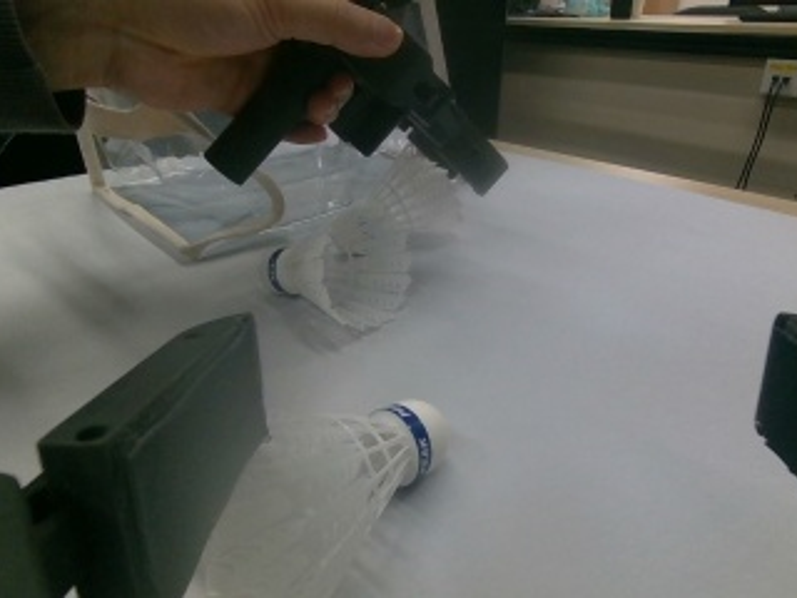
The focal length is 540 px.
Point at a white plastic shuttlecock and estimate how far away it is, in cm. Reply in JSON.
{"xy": [344, 267], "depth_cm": 28.5}
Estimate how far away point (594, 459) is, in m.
0.191
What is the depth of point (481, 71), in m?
1.230
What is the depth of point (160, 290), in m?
0.306
